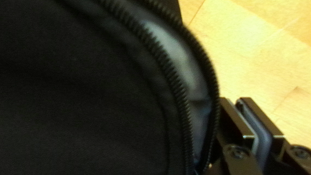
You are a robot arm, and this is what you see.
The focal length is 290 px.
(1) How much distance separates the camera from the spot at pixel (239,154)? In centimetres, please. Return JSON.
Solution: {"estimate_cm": 11.9}
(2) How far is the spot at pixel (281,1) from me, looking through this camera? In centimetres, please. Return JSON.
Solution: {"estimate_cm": 21.2}
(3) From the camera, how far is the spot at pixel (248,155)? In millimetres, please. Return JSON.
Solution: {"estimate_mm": 118}
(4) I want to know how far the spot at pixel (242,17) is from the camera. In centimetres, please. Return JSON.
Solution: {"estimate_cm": 21.6}
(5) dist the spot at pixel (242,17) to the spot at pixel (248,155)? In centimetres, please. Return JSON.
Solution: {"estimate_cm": 12.7}
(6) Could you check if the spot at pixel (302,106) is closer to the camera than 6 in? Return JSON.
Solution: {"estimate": false}
